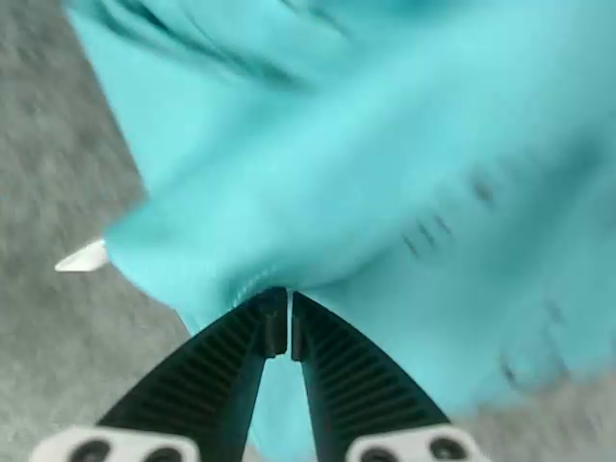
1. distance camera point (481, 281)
0.145m
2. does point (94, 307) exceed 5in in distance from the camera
yes
